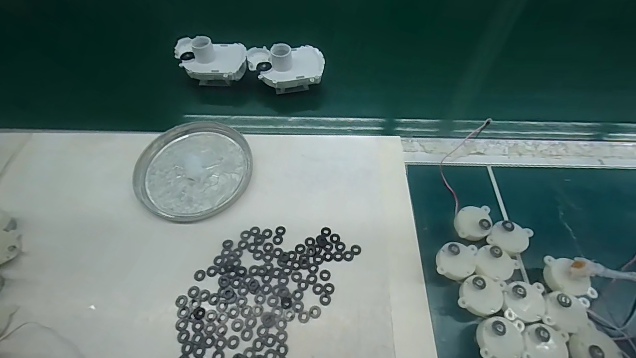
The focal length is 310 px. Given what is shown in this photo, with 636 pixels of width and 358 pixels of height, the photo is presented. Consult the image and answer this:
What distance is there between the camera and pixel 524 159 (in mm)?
370

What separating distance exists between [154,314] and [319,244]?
0.536ft

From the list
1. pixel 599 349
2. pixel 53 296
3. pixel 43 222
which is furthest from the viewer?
pixel 43 222

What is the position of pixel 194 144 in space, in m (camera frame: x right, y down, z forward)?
(-0.153, -0.043, 0.383)

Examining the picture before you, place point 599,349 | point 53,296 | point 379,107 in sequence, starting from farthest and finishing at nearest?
point 379,107, point 53,296, point 599,349

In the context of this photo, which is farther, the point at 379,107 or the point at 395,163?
the point at 379,107

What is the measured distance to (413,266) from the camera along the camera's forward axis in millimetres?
303

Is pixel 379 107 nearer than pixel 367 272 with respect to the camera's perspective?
No

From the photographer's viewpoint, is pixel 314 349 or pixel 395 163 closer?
pixel 314 349

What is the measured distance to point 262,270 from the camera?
30.0cm

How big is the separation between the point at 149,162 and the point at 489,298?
1.258 ft

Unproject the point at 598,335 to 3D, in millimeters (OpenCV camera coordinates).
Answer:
(224, 125, 246)

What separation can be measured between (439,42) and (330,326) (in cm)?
91.5

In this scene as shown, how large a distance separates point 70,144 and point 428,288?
17.99 inches

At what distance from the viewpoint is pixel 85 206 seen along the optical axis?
33.7cm

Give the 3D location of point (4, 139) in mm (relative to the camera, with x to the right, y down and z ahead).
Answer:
(-395, -50, 388)

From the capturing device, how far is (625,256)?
30.3 centimetres

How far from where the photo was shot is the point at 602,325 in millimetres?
272

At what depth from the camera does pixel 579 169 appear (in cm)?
36.0

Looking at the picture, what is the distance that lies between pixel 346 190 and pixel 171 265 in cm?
19.6

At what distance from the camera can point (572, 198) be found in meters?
0.34

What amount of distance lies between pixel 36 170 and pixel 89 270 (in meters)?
0.16

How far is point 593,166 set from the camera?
1.191 feet
